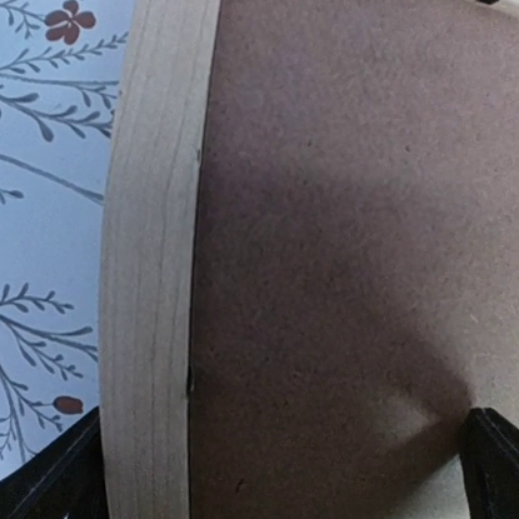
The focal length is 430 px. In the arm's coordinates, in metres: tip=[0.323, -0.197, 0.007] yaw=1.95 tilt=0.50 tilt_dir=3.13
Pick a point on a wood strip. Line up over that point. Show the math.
Wood strip: pixel (146, 249)
Where the gripper would land: (296, 437)
Gap right in the image ≈ -0.031 m
Gap up in the image ≈ 0.047 m
Image right, in the arm's axes = (cos(yaw), sin(yaw)) = (cos(1.95), sin(1.95)) = (-0.370, 0.929)
Image up, in the arm's axes = (-sin(yaw), cos(yaw)) = (-0.929, -0.370)
Move = gap right · image right + gap up · image up = -0.031 · (-0.370, 0.929) + 0.047 · (-0.929, -0.370) = (-0.032, -0.046) m
New position = tip + move = (0.323, -0.197) + (-0.032, -0.046) = (0.291, -0.243) m
Distance to move = √((-0.032)² + (-0.046)²) = 0.056 m
Lined up before the move (within 0.02 m)? 0.056 ≥ 0.02, so no
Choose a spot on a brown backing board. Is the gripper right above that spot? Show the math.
Brown backing board: pixel (450, 195)
Where the gripper would land: (296, 437)
Gap right in the image ≈ 0.035 m
Gap up in the image ≈ 0.057 m
Image right, in the arm's axes = (cos(yaw), sin(yaw)) = (cos(1.95), sin(1.95)) = (-0.370, 0.929)
Image up, in the arm's axes = (-sin(yaw), cos(yaw)) = (-0.929, -0.370)
Move = gap right · image right + gap up · image up = 0.035 · (-0.370, 0.929) + 0.057 · (-0.929, -0.370) = (-0.066, 0.011) m
New position = tip + move = (0.323, -0.197) + (-0.066, 0.011) = (0.257, -0.186) m
Distance to move = √((-0.066)² + 0.011²) = 0.067 m
Lined up (within 0.02 m)? 0.067 ≥ 0.02, so no
